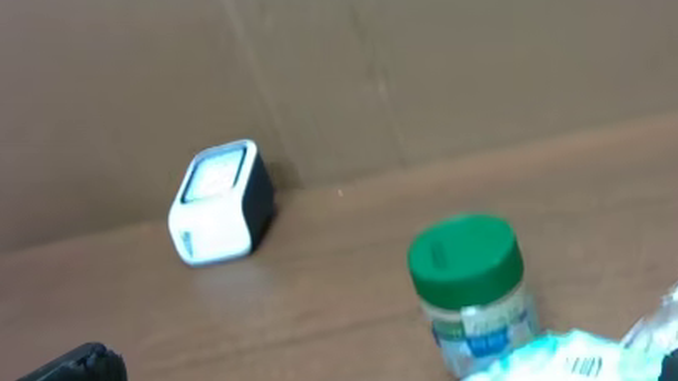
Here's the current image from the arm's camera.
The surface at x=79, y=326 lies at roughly 59 cm from the camera.
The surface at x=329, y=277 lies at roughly 49 cm from the camera.
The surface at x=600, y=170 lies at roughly 47 cm from the camera.
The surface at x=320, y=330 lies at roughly 43 cm from the camera.
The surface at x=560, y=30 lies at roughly 52 cm from the camera.
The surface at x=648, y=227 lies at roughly 38 cm from the camera.
